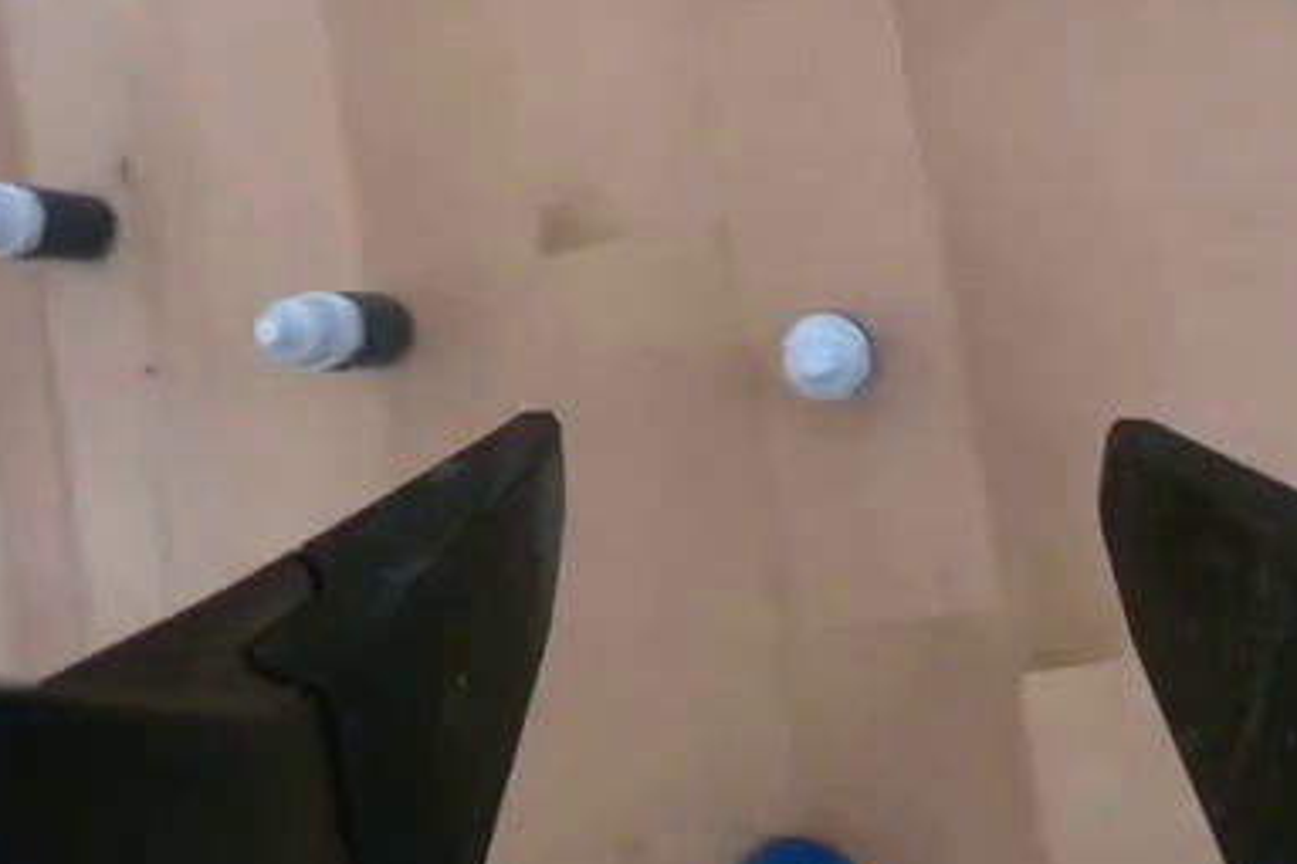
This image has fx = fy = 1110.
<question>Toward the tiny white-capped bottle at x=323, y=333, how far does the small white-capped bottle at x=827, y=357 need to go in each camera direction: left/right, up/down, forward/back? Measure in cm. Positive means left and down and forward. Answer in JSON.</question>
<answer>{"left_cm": 10.8, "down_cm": -0.4, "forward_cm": 2.4}</answer>
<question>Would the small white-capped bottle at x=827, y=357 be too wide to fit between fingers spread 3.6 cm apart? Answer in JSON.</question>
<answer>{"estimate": false}</answer>
